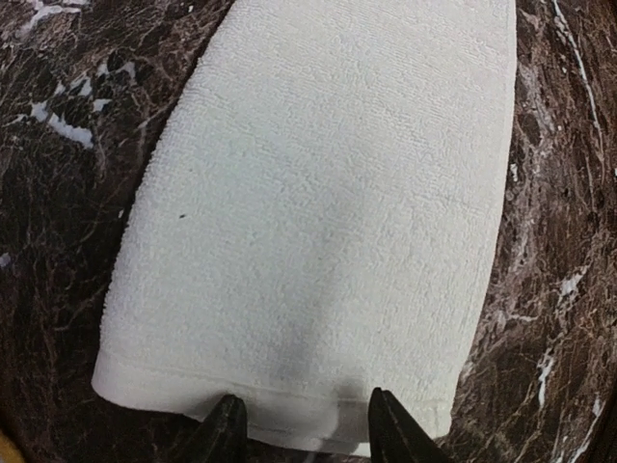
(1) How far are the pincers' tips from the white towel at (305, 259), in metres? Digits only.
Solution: 0.046
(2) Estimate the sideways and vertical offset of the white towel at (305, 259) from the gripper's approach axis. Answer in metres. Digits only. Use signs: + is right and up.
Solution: [-0.001, 0.038]
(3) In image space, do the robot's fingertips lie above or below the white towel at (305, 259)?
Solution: below
